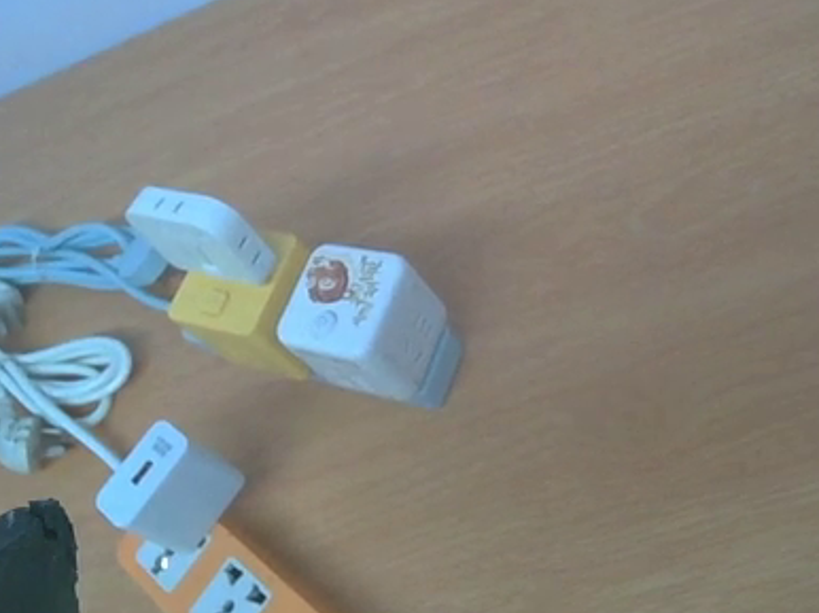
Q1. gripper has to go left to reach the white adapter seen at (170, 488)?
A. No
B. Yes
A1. B. Yes

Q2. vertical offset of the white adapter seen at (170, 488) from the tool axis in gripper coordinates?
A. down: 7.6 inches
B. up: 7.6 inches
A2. A. down: 7.6 inches

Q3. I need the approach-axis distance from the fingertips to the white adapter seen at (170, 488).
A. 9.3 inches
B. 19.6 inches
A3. A. 9.3 inches

